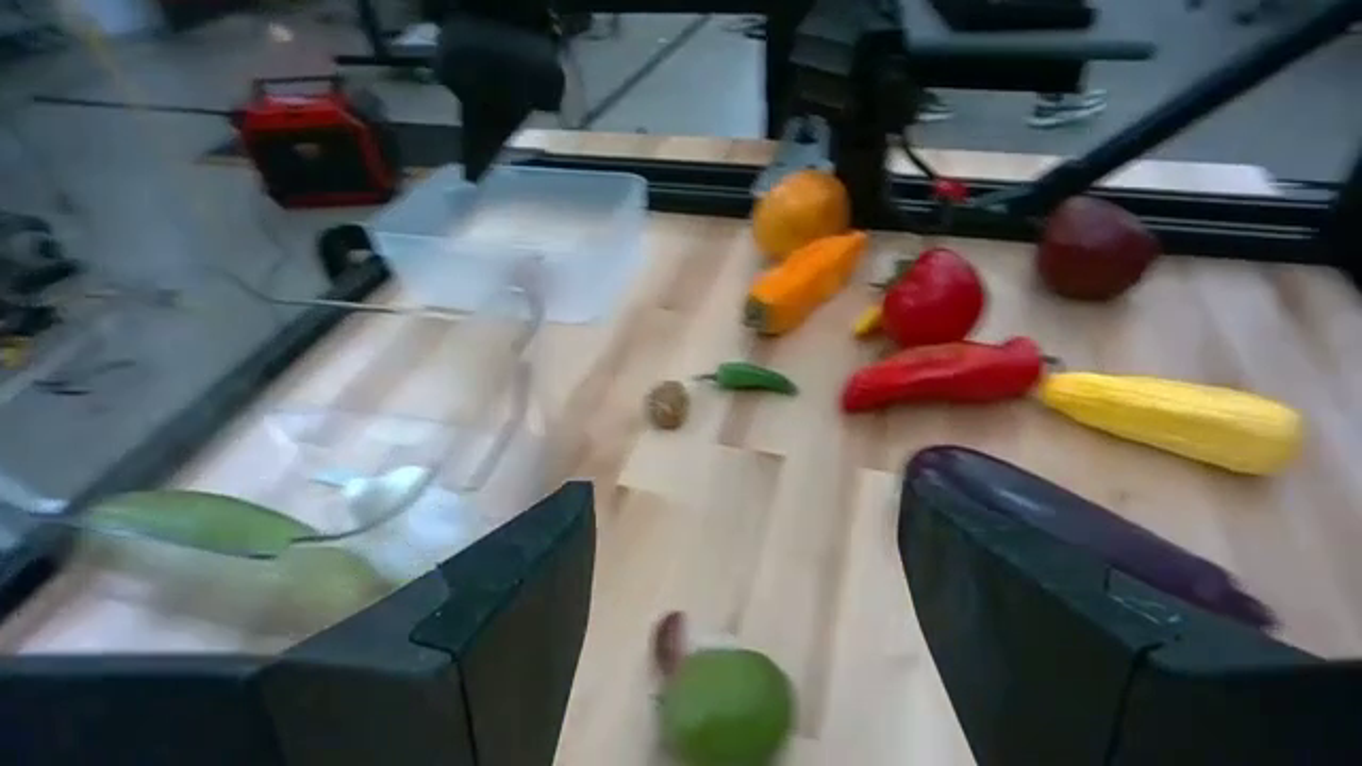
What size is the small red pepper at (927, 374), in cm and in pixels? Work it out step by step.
True span: about 11.5 cm
Edge pixels: (848, 380), (1043, 366)
Span in the image = sqrt((1043 - 848)^2 + (380 - 366)^2) = 196 px
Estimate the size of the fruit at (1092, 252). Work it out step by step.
True span: about 7.2 cm
Edge pixels: (1052, 213), (1128, 288)
Span in the image = sqrt((1128 - 1052)^2 + (288 - 213)^2) = 107 px
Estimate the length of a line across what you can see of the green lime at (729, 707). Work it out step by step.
True span: about 5.1 cm
Edge pixels: (660, 707), (794, 707)
Span in the image = 794 - 660 = 134 px
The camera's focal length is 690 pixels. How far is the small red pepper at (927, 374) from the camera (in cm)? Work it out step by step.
Distance from the camera = focal length * true span / span in the image = 690 * 11.5 / 196 = 40.5 cm
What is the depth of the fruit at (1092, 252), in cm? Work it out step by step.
Distance from the camera = focal length * true span / span in the image = 690 * 7.2 / 107 = 46.4 cm
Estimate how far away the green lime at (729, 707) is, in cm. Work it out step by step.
Distance from the camera = focal length * true span / span in the image = 690 * 5.1 / 134 = 26.3 cm
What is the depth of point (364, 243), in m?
0.582
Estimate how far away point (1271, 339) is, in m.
0.447
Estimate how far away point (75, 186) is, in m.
2.970
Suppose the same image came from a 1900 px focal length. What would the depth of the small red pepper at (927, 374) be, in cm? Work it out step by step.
Distance from the camera = focal length * true span / span in the image = 1900 * 11.5 / 196 = 111.5 cm
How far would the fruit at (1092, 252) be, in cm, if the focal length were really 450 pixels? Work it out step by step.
Distance from the camera = focal length * true span / span in the image = 450 * 7.2 / 107 = 30.3 cm
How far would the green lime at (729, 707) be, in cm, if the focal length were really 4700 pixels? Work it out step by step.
Distance from the camera = focal length * true span / span in the image = 4700 * 5.1 / 134 = 178.9 cm
